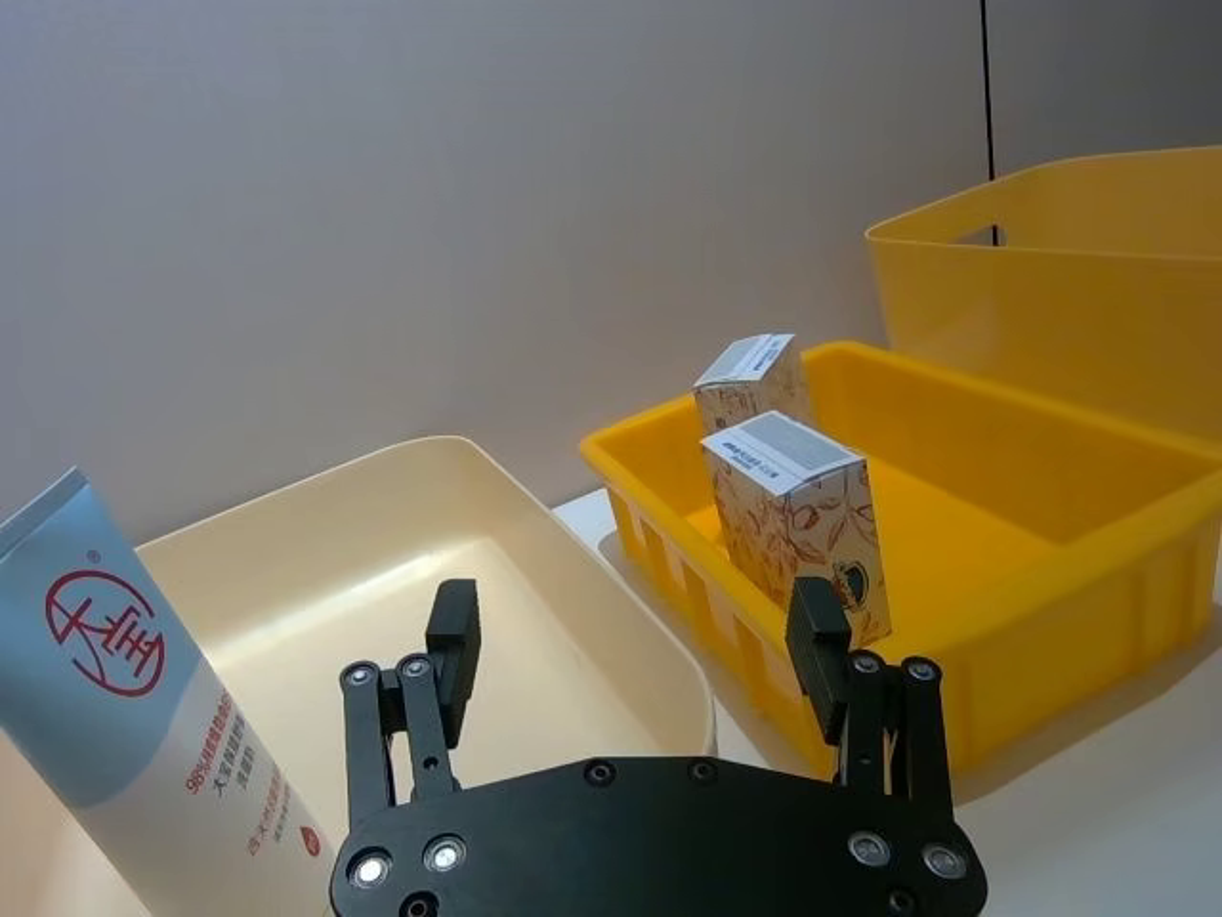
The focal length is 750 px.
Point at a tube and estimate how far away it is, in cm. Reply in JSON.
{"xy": [117, 707], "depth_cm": 18.9}
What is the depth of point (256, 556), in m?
0.440
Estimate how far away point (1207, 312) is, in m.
0.318
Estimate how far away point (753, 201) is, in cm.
50.3
